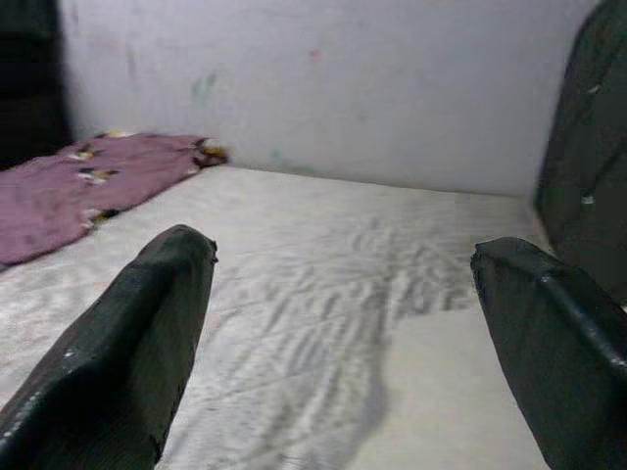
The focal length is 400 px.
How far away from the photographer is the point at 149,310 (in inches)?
2.49

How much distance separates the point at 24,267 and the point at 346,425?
77.5 centimetres

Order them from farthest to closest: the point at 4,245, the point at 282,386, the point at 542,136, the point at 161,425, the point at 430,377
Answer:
the point at 542,136 > the point at 4,245 > the point at 282,386 > the point at 430,377 > the point at 161,425

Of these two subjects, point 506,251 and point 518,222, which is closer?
point 506,251

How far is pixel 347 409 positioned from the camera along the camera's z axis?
53.4 centimetres

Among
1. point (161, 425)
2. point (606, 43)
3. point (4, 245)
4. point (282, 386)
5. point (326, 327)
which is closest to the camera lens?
point (161, 425)

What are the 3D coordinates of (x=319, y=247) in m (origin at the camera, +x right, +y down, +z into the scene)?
(0.012, 0.039, 0.927)

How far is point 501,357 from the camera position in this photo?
90 millimetres

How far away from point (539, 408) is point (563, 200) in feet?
3.088

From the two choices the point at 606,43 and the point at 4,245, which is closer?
the point at 606,43

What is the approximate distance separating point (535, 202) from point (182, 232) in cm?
120.1

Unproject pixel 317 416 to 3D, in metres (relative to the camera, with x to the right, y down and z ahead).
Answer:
(0.004, 0.246, 0.524)

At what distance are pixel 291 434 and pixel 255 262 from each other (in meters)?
0.423

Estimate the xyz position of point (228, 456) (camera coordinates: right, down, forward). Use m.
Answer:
(-0.103, 0.271, 0.473)

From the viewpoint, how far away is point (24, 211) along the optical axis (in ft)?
3.543

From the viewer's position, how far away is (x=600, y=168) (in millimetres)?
704

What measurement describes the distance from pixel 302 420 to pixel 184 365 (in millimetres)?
490

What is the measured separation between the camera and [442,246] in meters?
0.924

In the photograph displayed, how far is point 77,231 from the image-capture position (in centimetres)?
98.3

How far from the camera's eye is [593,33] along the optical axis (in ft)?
2.800

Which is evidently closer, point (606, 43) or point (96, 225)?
point (606, 43)

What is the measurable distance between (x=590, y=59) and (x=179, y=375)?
1049 mm

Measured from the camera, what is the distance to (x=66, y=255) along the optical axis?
35.68 inches
